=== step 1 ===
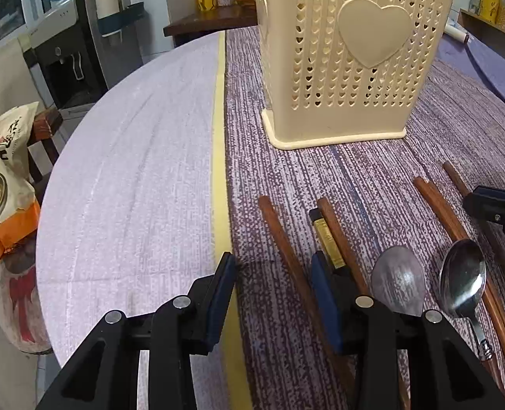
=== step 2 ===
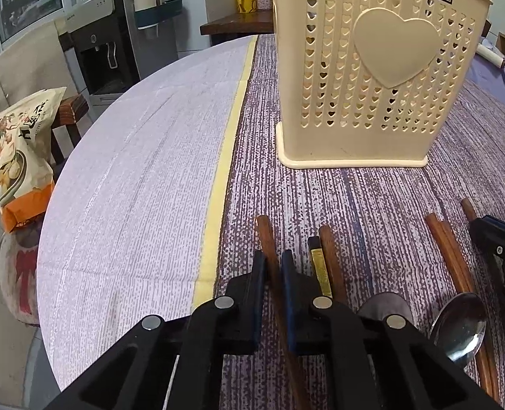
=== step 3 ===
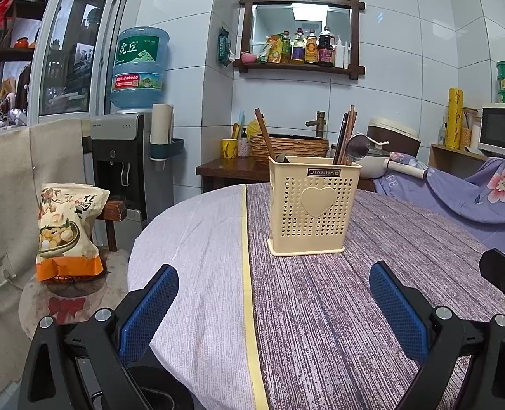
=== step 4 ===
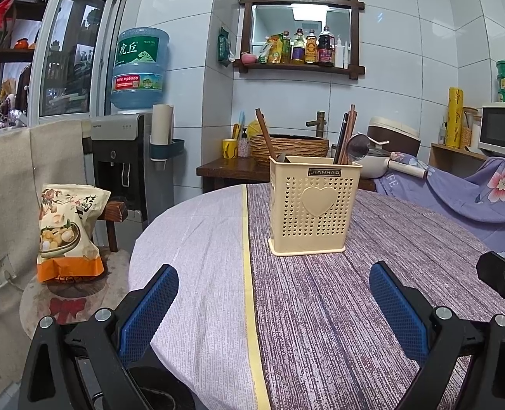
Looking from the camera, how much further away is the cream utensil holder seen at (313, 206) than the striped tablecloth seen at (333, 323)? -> 11.9 cm
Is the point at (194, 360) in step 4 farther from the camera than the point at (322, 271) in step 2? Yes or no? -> yes
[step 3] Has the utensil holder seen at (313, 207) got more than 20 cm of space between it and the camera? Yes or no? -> yes
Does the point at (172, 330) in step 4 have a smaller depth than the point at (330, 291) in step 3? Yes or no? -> yes
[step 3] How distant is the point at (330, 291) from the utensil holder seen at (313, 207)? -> 13.0 cm
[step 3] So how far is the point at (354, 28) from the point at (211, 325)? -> 154.4 cm
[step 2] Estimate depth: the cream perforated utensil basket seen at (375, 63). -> 10.2 cm
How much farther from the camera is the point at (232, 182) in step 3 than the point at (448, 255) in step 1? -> 99.6 cm
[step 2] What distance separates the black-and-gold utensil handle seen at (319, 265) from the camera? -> 12.3 cm
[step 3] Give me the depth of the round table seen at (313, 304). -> 27.5 cm
